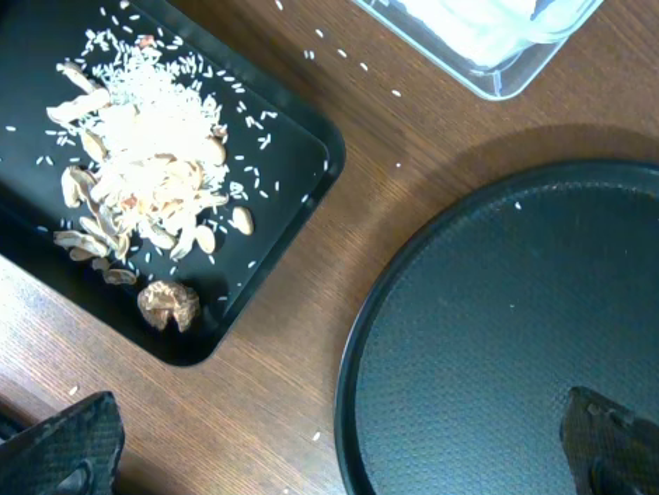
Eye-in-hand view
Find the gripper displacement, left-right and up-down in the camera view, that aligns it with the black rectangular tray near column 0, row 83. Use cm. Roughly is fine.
23 to the left / 4 up
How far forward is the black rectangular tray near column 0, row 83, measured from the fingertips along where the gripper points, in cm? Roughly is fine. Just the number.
25
